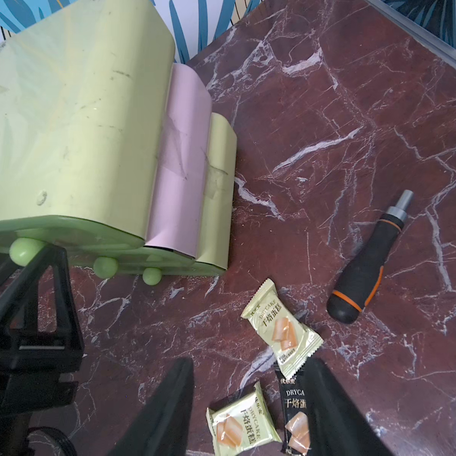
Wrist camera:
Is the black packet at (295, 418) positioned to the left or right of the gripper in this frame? right
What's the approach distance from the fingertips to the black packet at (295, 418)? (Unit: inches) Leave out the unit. 3.5
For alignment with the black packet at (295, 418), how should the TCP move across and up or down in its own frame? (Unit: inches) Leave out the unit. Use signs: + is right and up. (1.9, -7.5)
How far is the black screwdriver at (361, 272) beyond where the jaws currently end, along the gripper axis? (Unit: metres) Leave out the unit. 0.151
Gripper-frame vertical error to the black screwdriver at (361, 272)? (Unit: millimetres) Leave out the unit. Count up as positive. -68
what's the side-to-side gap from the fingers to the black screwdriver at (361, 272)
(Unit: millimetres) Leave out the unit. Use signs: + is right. 115
